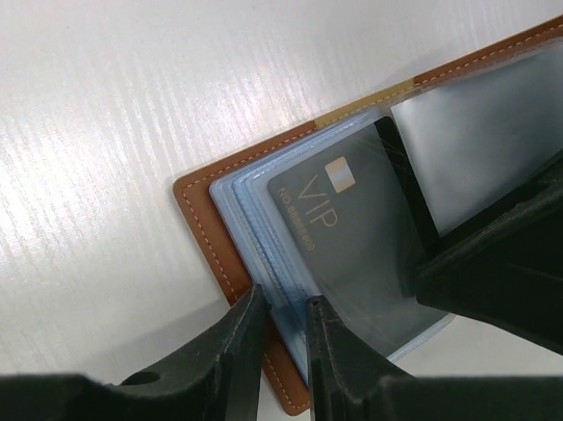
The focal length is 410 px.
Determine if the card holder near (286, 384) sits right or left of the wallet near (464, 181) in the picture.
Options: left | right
left
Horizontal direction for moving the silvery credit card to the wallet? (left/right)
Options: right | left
right
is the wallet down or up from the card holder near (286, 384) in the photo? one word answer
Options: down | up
up
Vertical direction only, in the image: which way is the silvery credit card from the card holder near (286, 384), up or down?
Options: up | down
up
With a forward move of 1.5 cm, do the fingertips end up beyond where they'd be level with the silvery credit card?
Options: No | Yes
No
